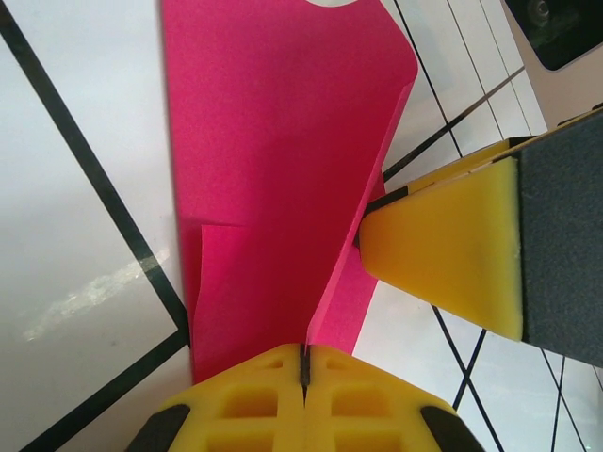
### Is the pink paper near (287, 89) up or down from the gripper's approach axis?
Up.

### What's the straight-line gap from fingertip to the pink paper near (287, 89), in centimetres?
8.7 centimetres.

